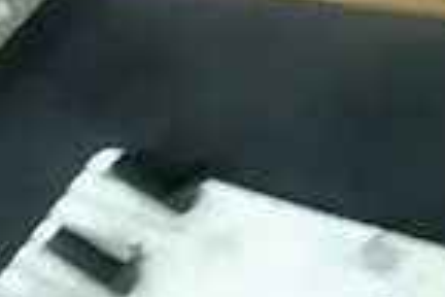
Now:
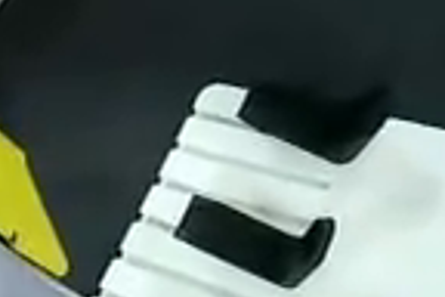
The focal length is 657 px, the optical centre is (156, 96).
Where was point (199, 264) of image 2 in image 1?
[62, 278]
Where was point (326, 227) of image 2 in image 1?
[132, 251]
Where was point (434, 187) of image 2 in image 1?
[242, 240]
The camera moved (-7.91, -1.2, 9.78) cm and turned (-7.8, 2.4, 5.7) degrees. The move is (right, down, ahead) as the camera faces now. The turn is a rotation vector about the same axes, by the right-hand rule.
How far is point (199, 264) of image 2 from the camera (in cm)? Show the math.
Match in image 1: (62, 278)
Lens distortion: too large to triangulate
Depth by eye: about 27.2 cm
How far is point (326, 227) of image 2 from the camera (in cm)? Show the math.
Match in image 1: (132, 251)
Lens distortion: too large to triangulate
Depth by eye: about 22.2 cm
